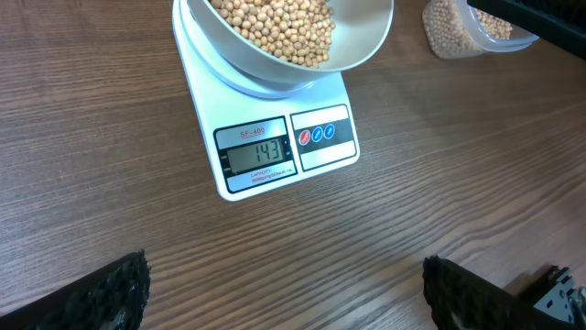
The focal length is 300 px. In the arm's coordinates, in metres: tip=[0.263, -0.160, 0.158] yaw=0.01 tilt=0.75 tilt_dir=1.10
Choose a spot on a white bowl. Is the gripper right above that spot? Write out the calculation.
White bowl: pixel (363, 16)
Going straight down, the gripper lands at: (210, 240)
Offset right in the image ~ 0.106 m
Offset up in the image ~ 0.193 m
Image right, in the arm's axes = (cos(yaw), sin(yaw)) = (cos(0.01), sin(0.01)) = (1.000, 0.010)
Image up, in the arm's axes = (-sin(yaw), cos(yaw)) = (-0.010, 1.000)
Move = offset right * image right + offset up * image up = 0.106 * (1.000, 0.010) + 0.193 * (-0.010, 1.000) = (0.104, 0.194) m
Goal = tip + move = (0.263, -0.160) + (0.104, 0.194) = (0.367, 0.034) m
Length of the move = sqrt(0.104**2 + 0.194**2) = 0.220 m
Lined up (within 0.02 m)? 0.220 >= 0.02, so no
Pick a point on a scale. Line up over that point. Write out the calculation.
Scale: pixel (279, 129)
Going straight down, the gripper lands at: (210, 240)
Offset right in the image ~ 0.051 m
Offset up in the image ~ 0.098 m
Image right, in the arm's axes = (cos(yaw), sin(yaw)) = (cos(0.01), sin(0.01)) = (1.000, 0.010)
Image up, in the arm's axes = (-sin(yaw), cos(yaw)) = (-0.010, 1.000)
Move = offset right * image right + offset up * image up = 0.051 * (1.000, 0.010) + 0.098 * (-0.010, 1.000) = (0.050, 0.099) m
Goal = tip + move = (0.263, -0.160) + (0.050, 0.099) = (0.313, -0.061) m
Length of the move = sqrt(0.050**2 + 0.099**2) = 0.111 m
Already lined up (within 0.02 m)? 0.111 >= 0.02, so no
